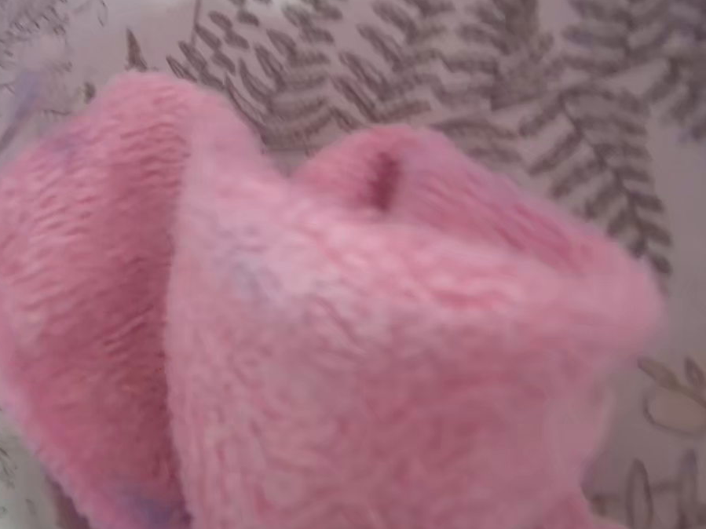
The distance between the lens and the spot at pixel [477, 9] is 10 centimetres.
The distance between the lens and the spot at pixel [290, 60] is 11 centimetres.
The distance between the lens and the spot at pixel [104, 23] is 13 centimetres.
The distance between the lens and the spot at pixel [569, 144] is 9 centimetres.
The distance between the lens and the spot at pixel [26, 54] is 14 centimetres.
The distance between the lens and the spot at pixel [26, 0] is 14 centimetres.
